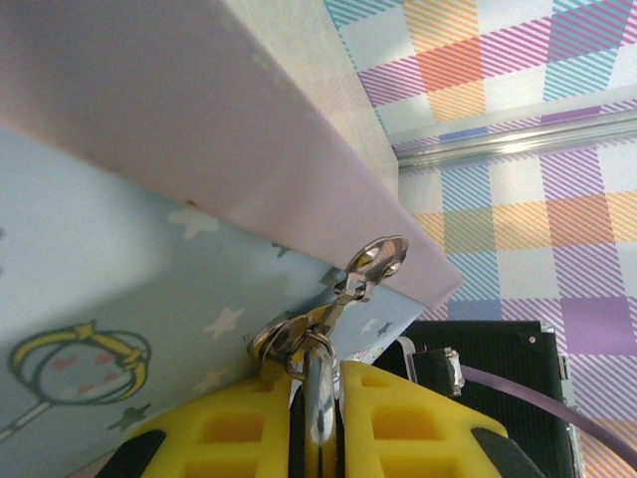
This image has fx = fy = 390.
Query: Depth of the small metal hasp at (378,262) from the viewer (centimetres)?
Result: Somewhere near 8.5 cm.
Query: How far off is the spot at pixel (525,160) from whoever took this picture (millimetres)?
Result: 749 mm, roughly.
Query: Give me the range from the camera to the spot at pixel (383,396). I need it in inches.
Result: Somewhere near 2.9 in.
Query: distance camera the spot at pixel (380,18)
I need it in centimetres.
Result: It's roughly 50.8 cm from the lens.
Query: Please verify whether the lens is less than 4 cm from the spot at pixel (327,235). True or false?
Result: False
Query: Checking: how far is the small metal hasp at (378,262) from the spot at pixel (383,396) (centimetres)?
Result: It comes to 2.7 cm.
